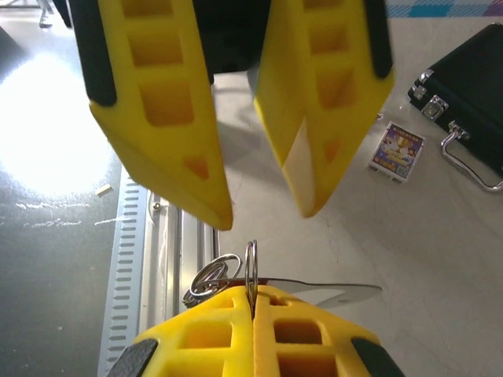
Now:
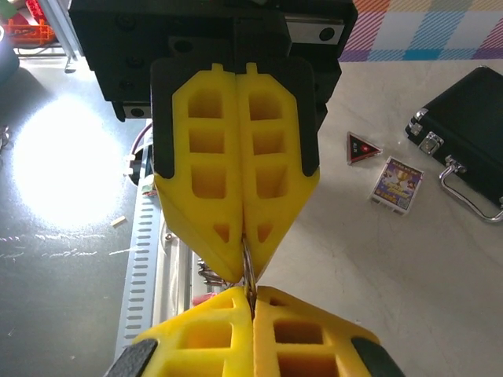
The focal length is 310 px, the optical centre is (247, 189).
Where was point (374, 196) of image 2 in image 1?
[372, 164]
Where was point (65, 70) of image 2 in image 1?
[40, 24]
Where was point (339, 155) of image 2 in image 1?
hidden
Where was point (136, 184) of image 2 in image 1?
hidden
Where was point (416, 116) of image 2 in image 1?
[421, 78]
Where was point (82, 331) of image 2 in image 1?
[68, 302]
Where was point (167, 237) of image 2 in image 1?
[155, 206]
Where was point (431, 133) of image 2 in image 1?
[435, 97]
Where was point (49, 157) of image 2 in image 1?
[26, 121]
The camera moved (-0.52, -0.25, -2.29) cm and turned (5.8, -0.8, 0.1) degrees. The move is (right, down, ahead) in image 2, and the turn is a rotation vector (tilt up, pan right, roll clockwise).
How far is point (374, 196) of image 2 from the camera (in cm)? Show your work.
Same point in image 1: (372, 164)
Lens distortion: small
Without the rotation = (372, 164) rotated by (-5.8, 0.8, -0.1) degrees = (377, 195)
Disparity in x = 377 − 374 = 3 px, too small to triangulate
Estimated depth ≈ 47.0 cm
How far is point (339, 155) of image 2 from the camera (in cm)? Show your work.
Same point in image 1: hidden, so can't triangulate
Estimated depth ≈ 52.9 cm
